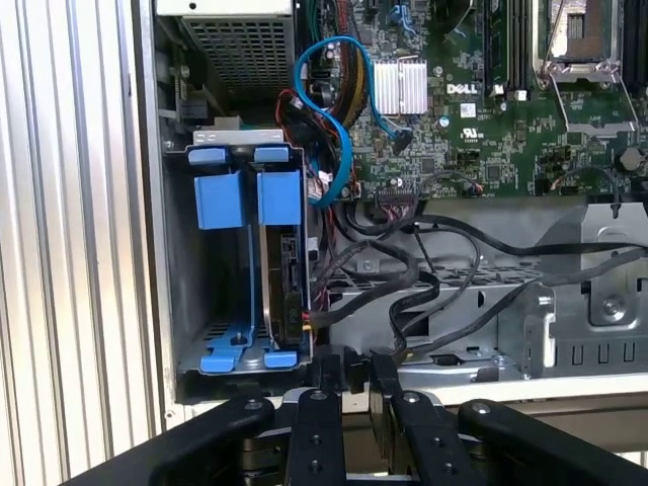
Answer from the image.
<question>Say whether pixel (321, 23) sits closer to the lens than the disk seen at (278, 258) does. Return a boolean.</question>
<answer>false</answer>
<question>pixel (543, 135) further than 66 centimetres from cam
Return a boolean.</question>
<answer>false</answer>
